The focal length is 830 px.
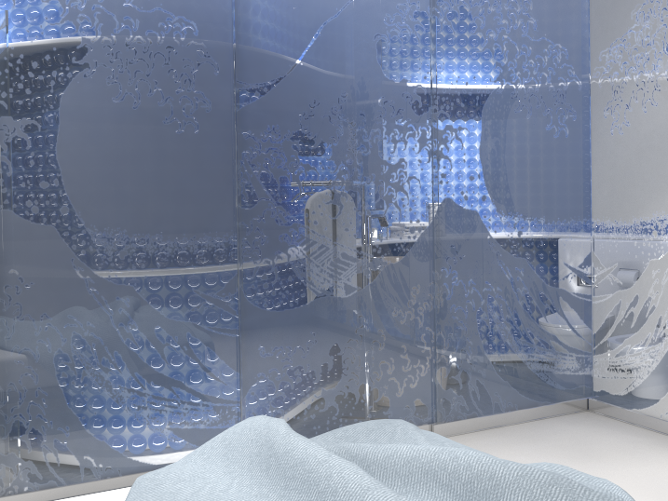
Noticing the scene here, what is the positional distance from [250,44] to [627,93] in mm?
2036

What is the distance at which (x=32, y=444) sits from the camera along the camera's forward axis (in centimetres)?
335

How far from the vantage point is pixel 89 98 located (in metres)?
3.37

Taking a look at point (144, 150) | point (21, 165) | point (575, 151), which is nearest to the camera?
point (21, 165)

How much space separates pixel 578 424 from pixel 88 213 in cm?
277

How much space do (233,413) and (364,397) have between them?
0.68m

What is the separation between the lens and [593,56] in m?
4.54

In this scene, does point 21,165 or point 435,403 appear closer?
point 21,165

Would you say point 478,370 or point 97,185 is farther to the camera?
point 478,370

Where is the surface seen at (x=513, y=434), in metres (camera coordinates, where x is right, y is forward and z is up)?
(0.92, 4.32, -0.94)

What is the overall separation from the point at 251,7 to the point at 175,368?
164 centimetres

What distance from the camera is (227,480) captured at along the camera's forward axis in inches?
92.9

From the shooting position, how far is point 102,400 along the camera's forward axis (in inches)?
137

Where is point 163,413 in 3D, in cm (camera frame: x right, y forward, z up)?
(-74, 361, -71)

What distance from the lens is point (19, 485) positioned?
11.0ft

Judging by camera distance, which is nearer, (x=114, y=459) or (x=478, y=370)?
(x=114, y=459)

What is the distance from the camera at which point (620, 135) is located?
4418 millimetres

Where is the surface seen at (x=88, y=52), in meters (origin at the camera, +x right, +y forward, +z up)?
(-1.02, 3.36, 0.82)

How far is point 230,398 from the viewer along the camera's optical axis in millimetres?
3759

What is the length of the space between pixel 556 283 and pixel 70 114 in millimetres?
2724

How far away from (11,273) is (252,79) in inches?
52.3

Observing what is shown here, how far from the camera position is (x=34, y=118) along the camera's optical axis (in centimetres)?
327

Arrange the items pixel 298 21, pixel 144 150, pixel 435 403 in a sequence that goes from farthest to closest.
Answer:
pixel 435 403
pixel 298 21
pixel 144 150
